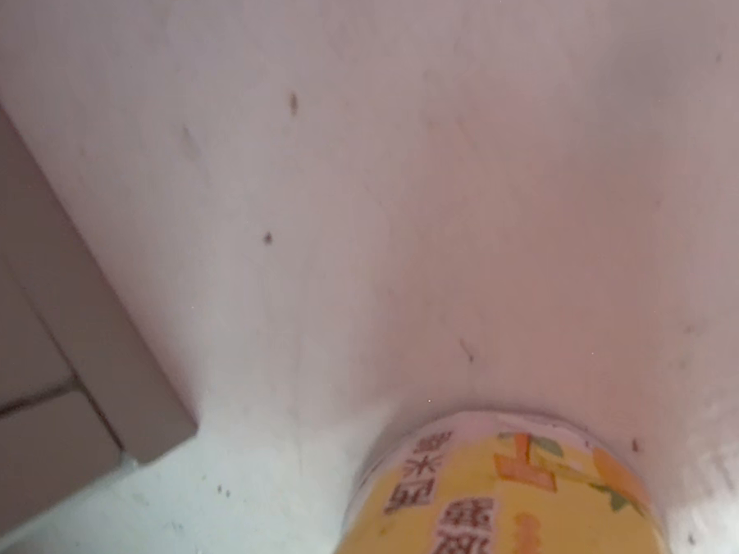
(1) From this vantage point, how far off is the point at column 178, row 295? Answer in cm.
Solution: I'd estimate 13.7 cm.
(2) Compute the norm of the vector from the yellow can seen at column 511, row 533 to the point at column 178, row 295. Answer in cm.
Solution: Around 9.5 cm.
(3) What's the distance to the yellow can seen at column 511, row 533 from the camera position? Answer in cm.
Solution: It's roughly 7.1 cm from the lens.
